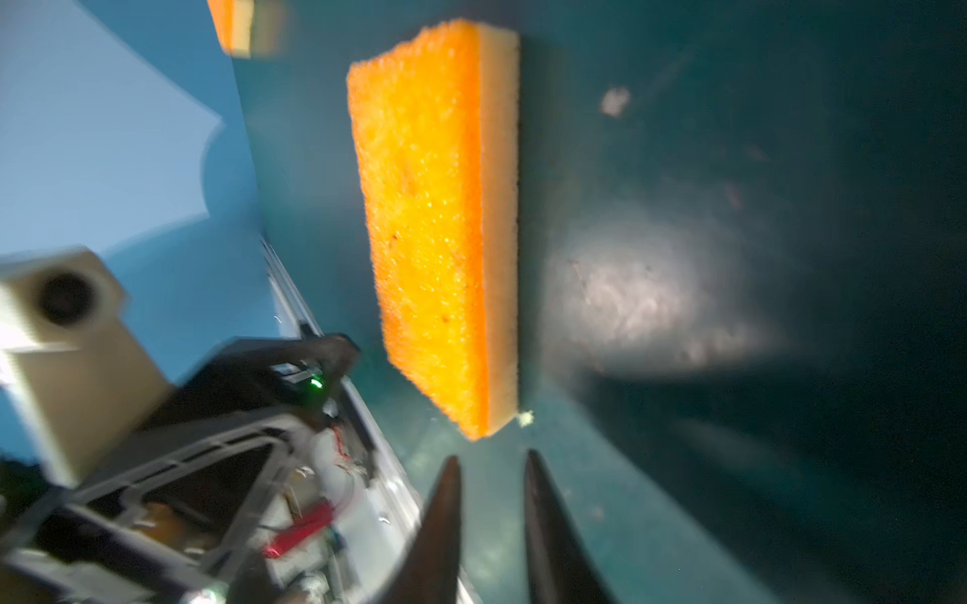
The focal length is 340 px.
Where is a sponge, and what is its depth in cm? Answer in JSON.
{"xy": [434, 93], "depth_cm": 8.4}
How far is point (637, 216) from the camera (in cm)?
7.6
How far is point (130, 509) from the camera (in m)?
0.116
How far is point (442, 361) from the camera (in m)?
0.114
